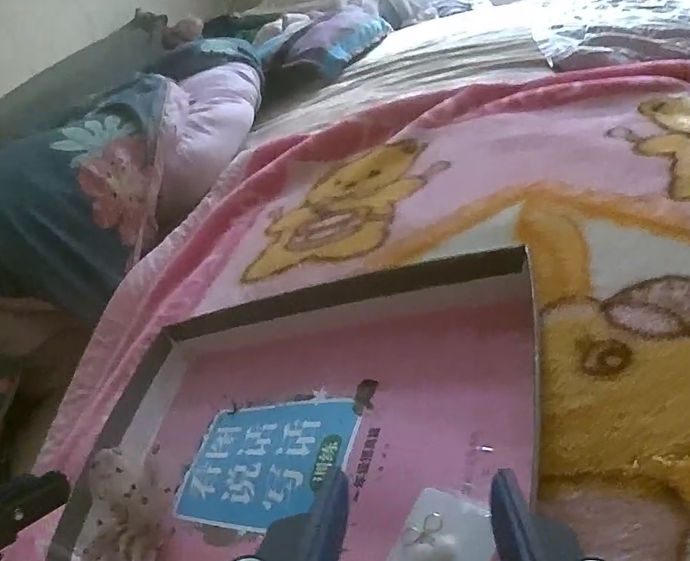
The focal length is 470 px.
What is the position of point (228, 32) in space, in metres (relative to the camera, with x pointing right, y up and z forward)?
(-0.546, 1.113, 1.811)

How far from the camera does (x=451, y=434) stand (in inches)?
8.26

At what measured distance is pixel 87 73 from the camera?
4.958 feet

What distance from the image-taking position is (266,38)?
1637 millimetres

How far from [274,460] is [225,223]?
1.300 feet

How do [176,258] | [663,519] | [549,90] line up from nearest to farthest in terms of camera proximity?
[663,519] → [549,90] → [176,258]

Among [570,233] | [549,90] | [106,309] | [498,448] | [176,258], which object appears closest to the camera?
[498,448]

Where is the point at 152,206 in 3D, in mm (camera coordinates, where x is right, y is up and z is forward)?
(-261, 108, 586)

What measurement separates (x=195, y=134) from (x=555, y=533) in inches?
30.93

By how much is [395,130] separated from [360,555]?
492 millimetres

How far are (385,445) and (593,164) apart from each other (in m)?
0.283

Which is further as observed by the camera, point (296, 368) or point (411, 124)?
point (411, 124)

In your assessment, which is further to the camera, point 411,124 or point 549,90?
point 411,124

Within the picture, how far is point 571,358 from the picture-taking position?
214 millimetres

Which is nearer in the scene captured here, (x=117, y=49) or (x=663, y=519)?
(x=663, y=519)

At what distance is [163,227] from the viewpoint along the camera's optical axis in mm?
684

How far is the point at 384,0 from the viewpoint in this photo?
2148mm

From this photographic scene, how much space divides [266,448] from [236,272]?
24.5 centimetres

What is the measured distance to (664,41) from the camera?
0.479 meters

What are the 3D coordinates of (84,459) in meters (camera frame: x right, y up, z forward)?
(-0.259, -0.155, 0.371)

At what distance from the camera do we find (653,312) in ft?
0.680

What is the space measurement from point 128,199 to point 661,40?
74.7cm

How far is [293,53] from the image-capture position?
1154mm
